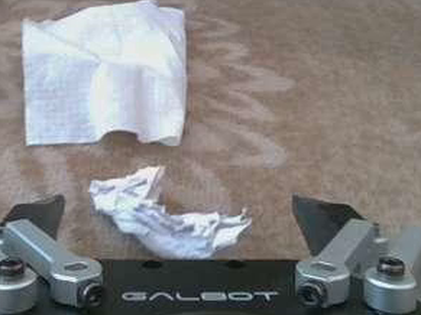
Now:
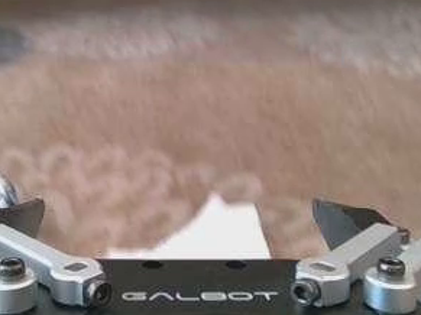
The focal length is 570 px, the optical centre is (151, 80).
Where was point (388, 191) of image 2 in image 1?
[308, 28]
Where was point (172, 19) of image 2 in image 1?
out of view
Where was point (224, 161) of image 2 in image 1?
out of view
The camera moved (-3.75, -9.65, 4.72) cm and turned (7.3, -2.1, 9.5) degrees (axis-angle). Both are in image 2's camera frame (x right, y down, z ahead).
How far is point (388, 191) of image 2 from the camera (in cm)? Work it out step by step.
Match in image 1: (308, 28)
Lens distortion: small
Without the rotation = (308, 28) rotated by (-7.3, 2.1, -9.5) degrees = (325, 73)
Parallax in y = 73 − 191 = -118 px
Pixels from centre = 73 − 80 = -7 px
Depth = (focal length × move down − pixels from centre × move ahead) ÷ parallax = (570 × (-9.65) − (-7) × 4.72) ÷ (-118) = (-5500.5 − (-33.04)) ÷ (-118) = -5467.46 ÷ (-118) = 46.3 cm
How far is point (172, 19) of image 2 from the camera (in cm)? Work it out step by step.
Match in image 1: out of view, so can't triangulate
Depth by eye ≈ 102.8 cm
